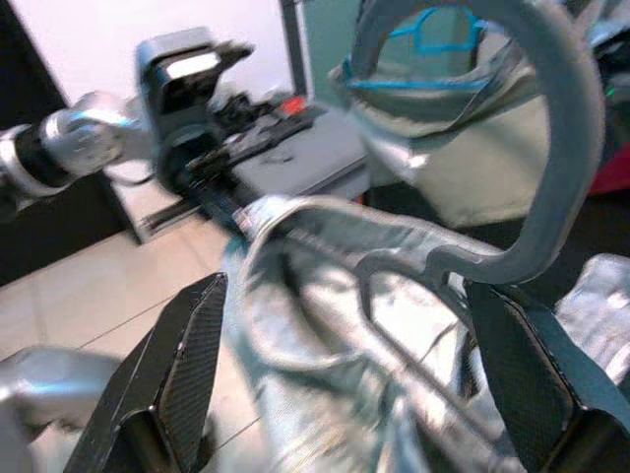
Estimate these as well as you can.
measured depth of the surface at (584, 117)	7.2 cm
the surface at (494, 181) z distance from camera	57.2 cm
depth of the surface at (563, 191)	8.0 cm
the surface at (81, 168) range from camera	35.9 cm
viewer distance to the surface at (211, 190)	30.2 cm
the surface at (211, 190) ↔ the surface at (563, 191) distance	25.7 cm
